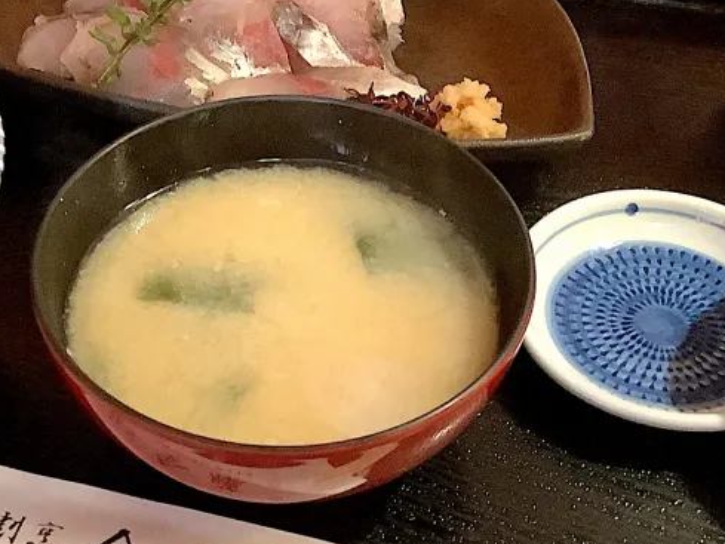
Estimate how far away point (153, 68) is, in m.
0.381
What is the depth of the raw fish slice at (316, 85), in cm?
38.9
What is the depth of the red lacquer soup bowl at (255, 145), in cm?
30.0
